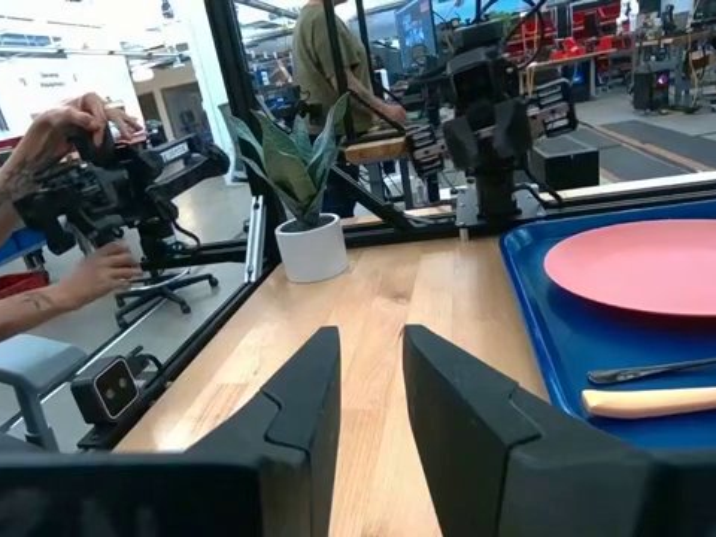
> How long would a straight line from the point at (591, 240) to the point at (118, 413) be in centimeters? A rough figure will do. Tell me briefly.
53 centimetres or so.
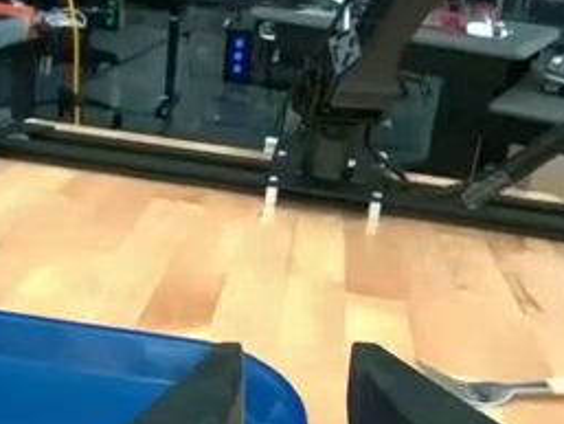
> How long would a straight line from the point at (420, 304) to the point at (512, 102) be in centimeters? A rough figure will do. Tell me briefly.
71 centimetres or so.
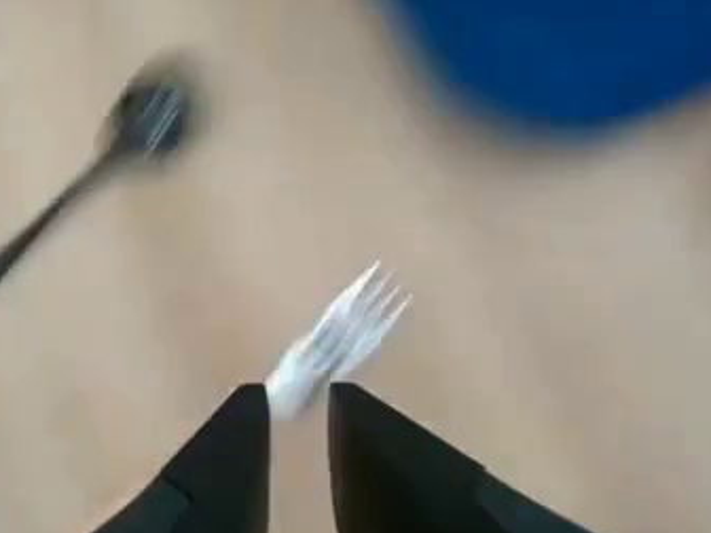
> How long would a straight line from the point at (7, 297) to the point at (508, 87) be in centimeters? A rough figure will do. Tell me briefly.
25 centimetres or so.
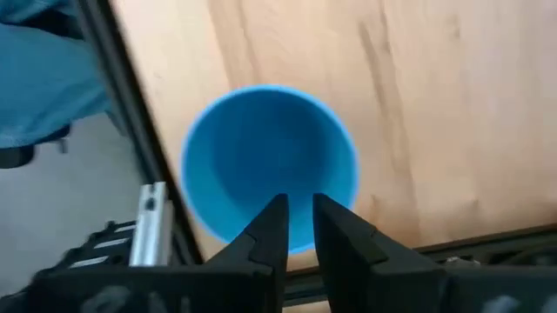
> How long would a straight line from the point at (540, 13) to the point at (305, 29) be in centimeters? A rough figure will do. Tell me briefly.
15 centimetres or so.
